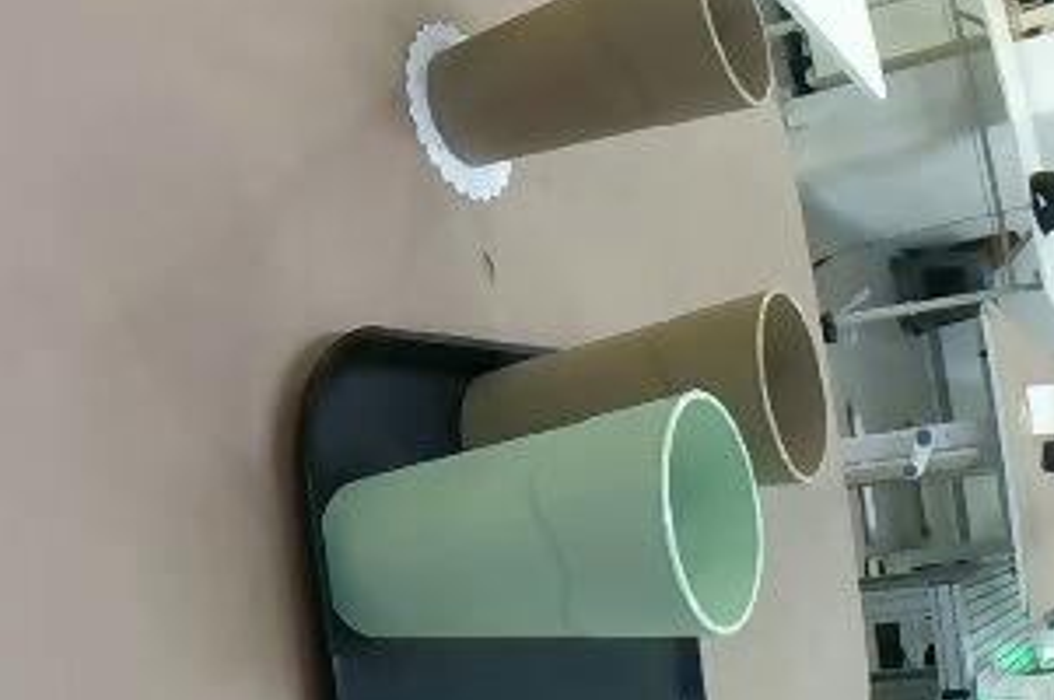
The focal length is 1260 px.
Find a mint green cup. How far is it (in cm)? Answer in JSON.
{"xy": [611, 523], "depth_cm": 42.0}
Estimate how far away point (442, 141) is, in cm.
62.1
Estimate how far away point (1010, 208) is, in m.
3.612
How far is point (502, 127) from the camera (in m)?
0.609
